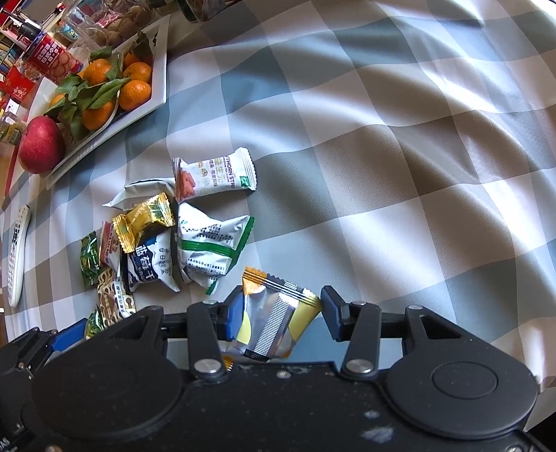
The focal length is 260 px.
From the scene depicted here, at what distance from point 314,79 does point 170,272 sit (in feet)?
0.664

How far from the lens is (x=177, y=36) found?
264 mm

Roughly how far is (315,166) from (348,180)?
0.027m

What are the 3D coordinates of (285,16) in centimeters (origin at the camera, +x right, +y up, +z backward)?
(0.0, 23.2, -21.3)

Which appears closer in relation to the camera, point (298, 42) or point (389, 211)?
point (389, 211)

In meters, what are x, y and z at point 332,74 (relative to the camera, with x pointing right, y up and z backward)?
(0.041, 0.135, -0.195)

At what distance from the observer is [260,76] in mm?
218

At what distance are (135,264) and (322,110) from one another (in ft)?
0.638

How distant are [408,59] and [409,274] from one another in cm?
18.5

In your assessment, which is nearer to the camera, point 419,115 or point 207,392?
point 207,392

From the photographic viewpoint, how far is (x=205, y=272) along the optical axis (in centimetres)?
17.2

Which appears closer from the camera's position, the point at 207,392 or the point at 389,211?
the point at 207,392

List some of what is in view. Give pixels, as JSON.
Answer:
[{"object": "white remote control", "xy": [17, 257]}, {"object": "red can", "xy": [52, 57]}]

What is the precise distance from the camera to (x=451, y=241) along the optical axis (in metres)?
0.156

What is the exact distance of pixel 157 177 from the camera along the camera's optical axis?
0.721 ft

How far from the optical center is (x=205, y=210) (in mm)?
202

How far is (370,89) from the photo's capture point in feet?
0.611

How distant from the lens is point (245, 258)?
0.618 feet
